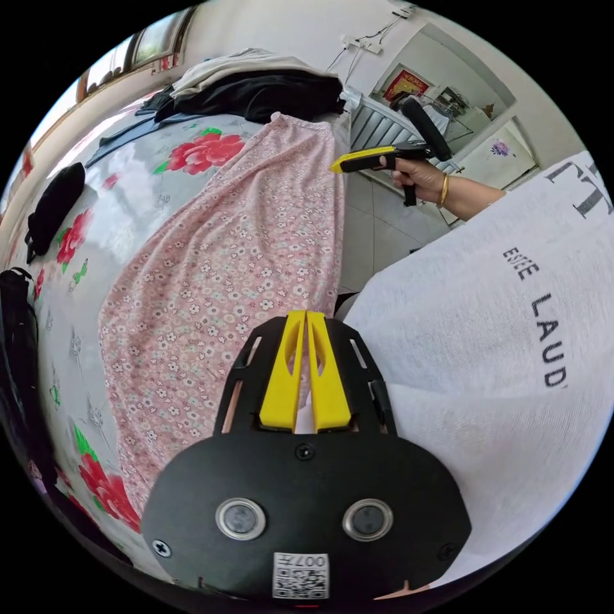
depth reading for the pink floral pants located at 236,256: 20.5 cm
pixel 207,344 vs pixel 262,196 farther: pixel 262,196
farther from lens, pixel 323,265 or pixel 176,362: pixel 323,265
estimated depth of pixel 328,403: 6.7 cm
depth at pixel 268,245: 22.1 cm
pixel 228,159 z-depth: 25.5 cm
